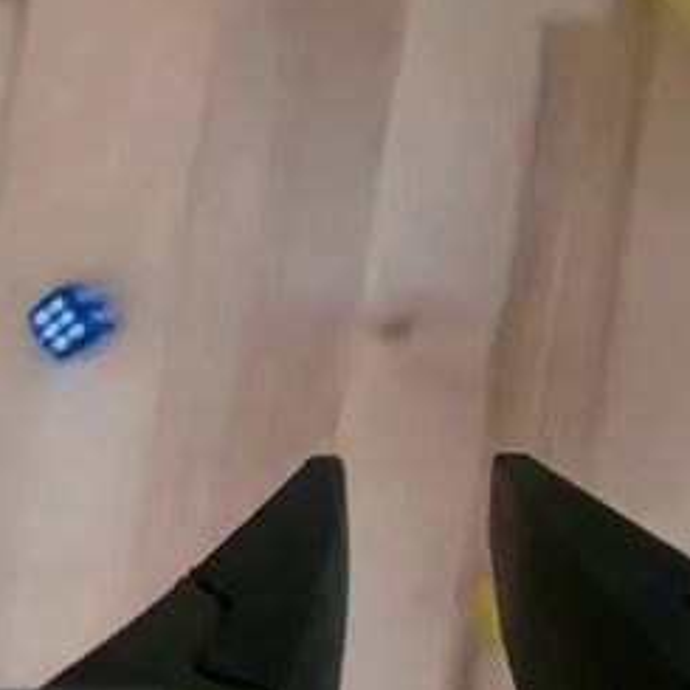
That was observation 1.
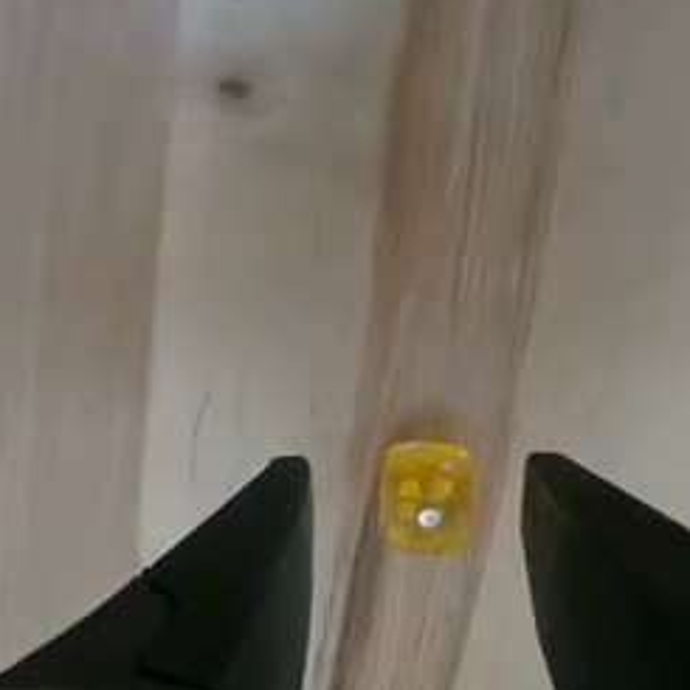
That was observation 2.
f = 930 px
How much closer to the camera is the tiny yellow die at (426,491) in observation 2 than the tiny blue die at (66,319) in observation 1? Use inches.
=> 2.2 inches
